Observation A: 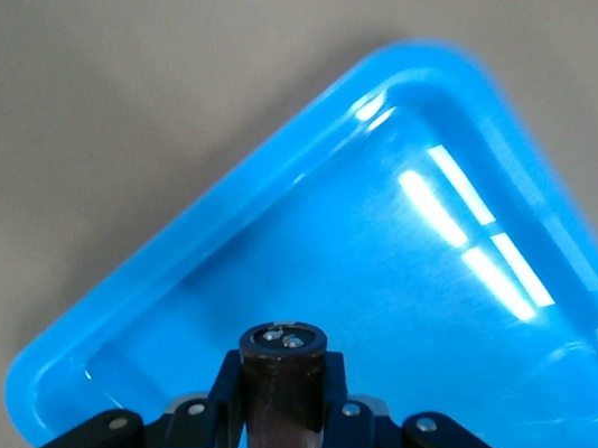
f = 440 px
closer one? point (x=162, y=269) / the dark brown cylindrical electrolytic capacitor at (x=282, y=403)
Looking at point (x=162, y=269) and the dark brown cylindrical electrolytic capacitor at (x=282, y=403), what sits nearer the lens is the dark brown cylindrical electrolytic capacitor at (x=282, y=403).
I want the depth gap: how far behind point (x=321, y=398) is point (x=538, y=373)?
The distance from the camera to point (x=538, y=373) exceeds that to point (x=321, y=398) by 88 millimetres.
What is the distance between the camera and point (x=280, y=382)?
From the lens, point (x=280, y=382) is about 127 millimetres away.
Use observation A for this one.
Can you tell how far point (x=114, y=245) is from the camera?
Relative to the camera, point (x=114, y=245) sits at a depth of 214 millimetres.
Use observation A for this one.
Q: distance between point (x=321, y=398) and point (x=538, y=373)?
The Euclidean distance from point (x=321, y=398) to point (x=538, y=373) measures 151 millimetres.
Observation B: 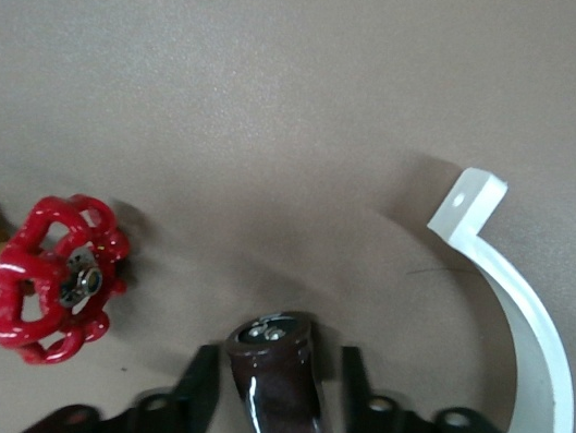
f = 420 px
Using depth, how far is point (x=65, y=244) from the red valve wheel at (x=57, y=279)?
The estimated distance from the red valve wheel at (x=57, y=279) to point (x=65, y=244) is 11 millimetres.
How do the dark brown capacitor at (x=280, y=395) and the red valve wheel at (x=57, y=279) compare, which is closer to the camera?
Of the dark brown capacitor at (x=280, y=395) and the red valve wheel at (x=57, y=279), the camera is closer to the red valve wheel.
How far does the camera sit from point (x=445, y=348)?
Point (x=445, y=348) is at a depth of 162 millimetres.
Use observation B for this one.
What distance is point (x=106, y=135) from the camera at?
By my estimate, point (x=106, y=135) is 153 millimetres from the camera.
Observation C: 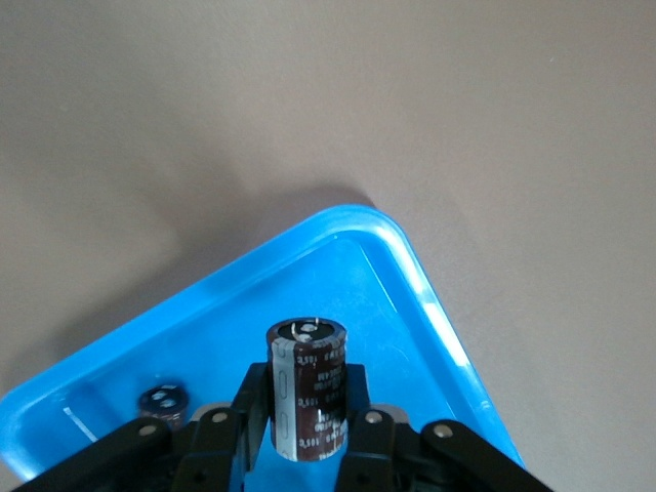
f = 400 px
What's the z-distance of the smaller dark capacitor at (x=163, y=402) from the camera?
Seen from the camera, the smaller dark capacitor at (x=163, y=402) lies at a depth of 242 millimetres.
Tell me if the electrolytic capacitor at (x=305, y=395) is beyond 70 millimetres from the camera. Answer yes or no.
yes
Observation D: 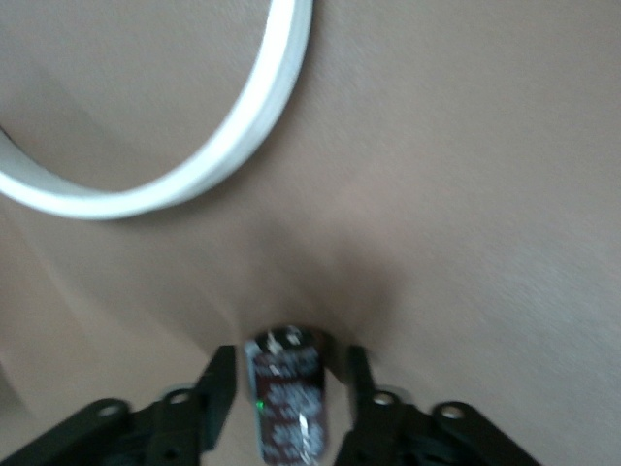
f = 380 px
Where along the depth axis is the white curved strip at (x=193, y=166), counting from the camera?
In camera coordinates, the white curved strip at (x=193, y=166) has a depth of 130 millimetres.
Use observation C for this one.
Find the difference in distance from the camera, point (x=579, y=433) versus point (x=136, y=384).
Behind point (x=136, y=384), at a greater camera distance, sits point (x=579, y=433), by 51 millimetres.
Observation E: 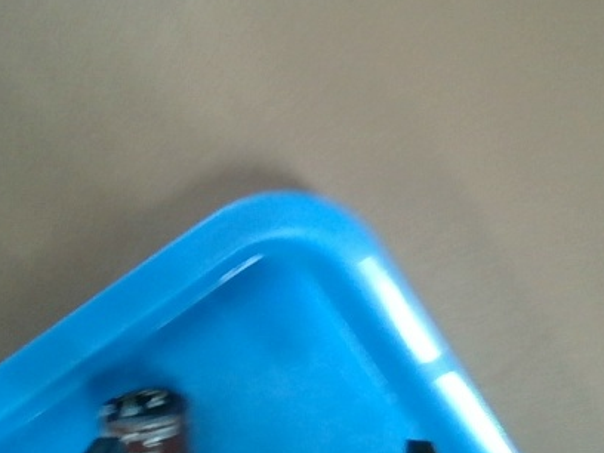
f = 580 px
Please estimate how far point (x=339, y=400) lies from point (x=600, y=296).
The distance separating point (x=339, y=400) and point (x=600, y=296) is roughly 110 millimetres.
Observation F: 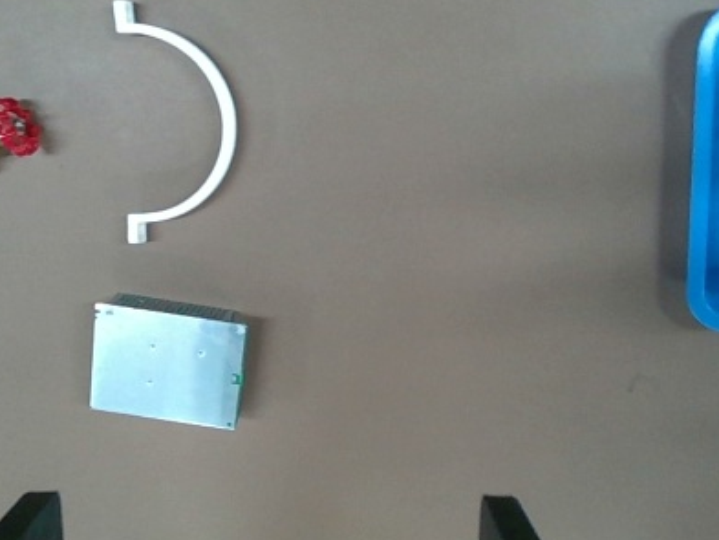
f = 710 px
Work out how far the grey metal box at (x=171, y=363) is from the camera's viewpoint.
The range from the camera to the grey metal box at (x=171, y=363) is 601 millimetres.
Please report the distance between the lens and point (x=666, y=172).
From the viewpoint of this photo, point (x=666, y=172) is 608 millimetres away.
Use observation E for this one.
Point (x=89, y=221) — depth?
The distance from the camera to point (x=89, y=221) is 196 millimetres.
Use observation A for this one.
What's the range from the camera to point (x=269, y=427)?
The photo places point (x=269, y=427) at a depth of 129 millimetres.
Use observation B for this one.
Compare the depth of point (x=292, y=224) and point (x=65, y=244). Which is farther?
From the camera's viewpoint, the farther of point (x=292, y=224) and point (x=65, y=244) is point (x=292, y=224).
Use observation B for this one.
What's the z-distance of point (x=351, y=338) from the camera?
The distance from the camera to point (x=351, y=338) is 162 millimetres.
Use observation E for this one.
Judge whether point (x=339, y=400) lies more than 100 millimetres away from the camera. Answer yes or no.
yes
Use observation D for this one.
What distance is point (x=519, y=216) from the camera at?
By my estimate, point (x=519, y=216) is 136 millimetres from the camera.
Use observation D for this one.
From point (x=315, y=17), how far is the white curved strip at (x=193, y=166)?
The white curved strip at (x=193, y=166) lies at a distance from point (x=315, y=17) of about 69 millimetres.
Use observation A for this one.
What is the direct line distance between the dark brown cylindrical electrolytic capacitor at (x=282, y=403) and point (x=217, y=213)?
The segment joining the dark brown cylindrical electrolytic capacitor at (x=282, y=403) and point (x=217, y=213) has a length of 78 millimetres.
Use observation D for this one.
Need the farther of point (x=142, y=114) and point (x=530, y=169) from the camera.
Between point (x=142, y=114) and point (x=530, y=169), the object deeper in the scene is point (x=142, y=114).
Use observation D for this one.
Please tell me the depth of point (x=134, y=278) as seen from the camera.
The distance between the lens and point (x=134, y=278) is 168 millimetres.
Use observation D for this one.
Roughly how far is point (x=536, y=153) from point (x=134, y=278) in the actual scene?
From point (x=536, y=153) to point (x=134, y=278) it is 169 millimetres.
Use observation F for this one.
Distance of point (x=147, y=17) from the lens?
From the lens, point (x=147, y=17) is about 572 millimetres away.
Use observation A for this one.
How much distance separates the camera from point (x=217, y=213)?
The depth at point (x=217, y=213) is 173 millimetres.
